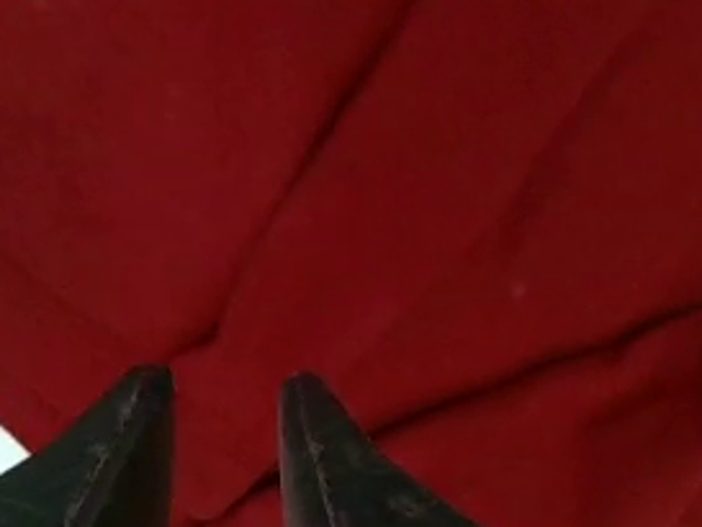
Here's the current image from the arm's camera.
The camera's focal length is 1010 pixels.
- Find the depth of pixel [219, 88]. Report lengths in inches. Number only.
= 7.9
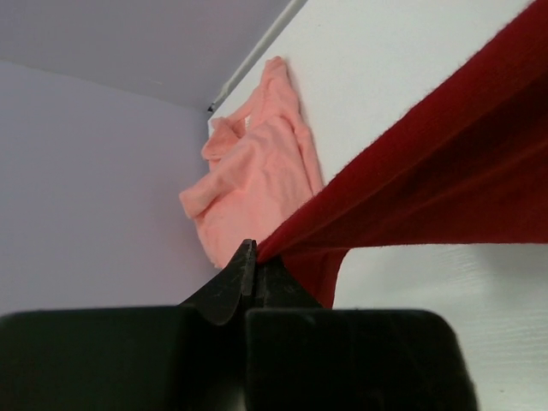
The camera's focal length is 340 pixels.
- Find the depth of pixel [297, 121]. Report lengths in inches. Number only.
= 16.2
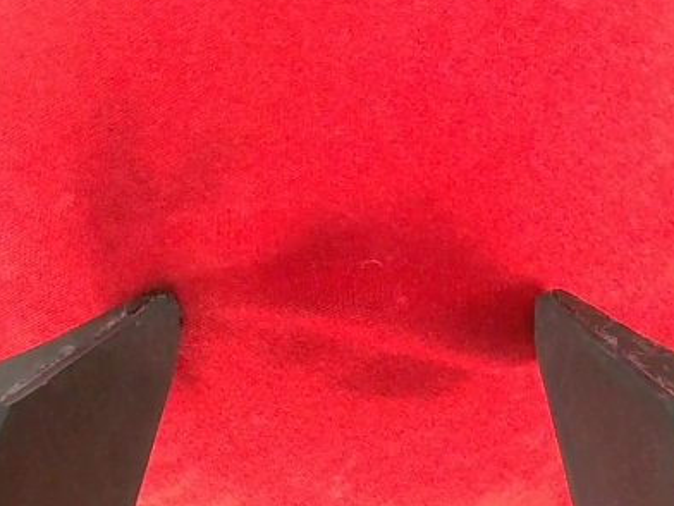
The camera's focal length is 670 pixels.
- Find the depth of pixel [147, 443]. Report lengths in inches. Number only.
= 5.4
